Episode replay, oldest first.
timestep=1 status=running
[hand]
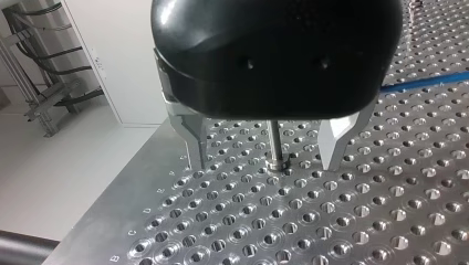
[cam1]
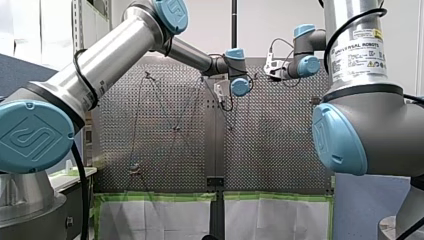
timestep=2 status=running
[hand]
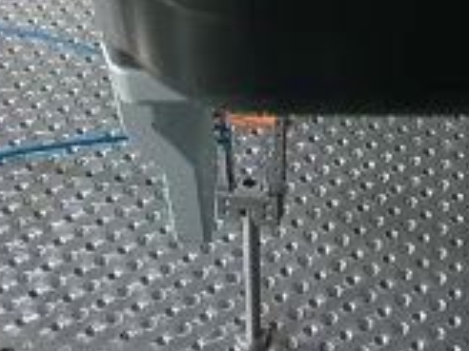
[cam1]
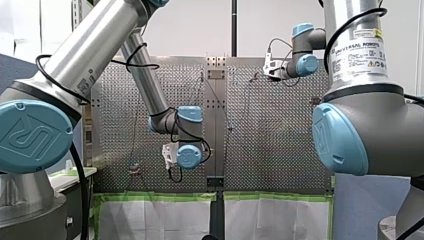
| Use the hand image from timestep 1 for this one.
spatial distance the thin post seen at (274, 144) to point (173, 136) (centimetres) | 11.4 |
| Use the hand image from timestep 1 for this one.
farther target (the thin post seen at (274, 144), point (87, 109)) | point (87, 109) |
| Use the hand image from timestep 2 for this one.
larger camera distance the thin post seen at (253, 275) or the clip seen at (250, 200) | thin post |
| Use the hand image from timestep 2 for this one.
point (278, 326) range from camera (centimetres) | 48.9 |
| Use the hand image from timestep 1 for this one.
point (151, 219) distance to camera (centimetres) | 23.4 |
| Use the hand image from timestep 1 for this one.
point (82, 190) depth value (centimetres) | 144.5 |
